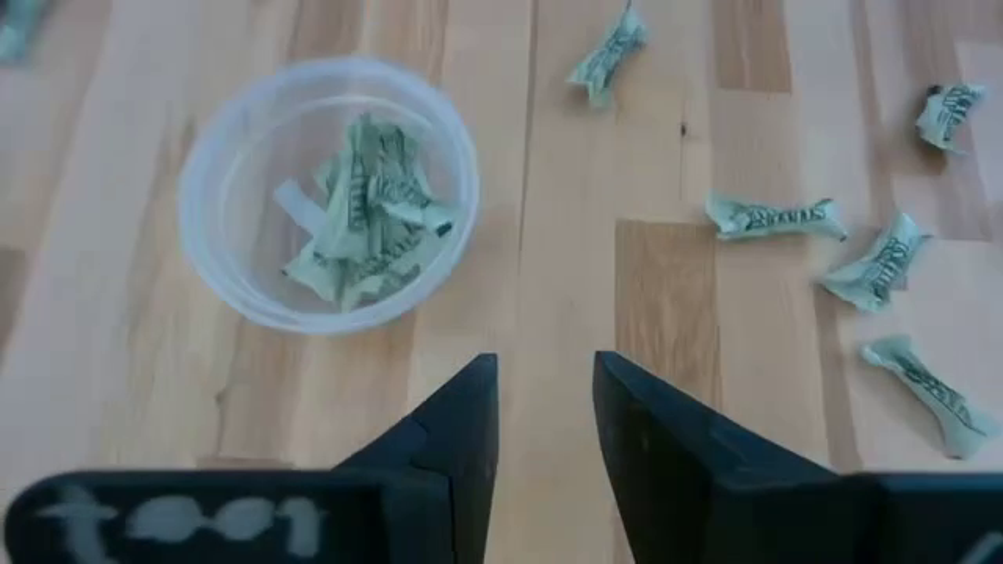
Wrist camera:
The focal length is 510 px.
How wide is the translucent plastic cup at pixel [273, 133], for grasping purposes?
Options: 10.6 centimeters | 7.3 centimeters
10.6 centimeters
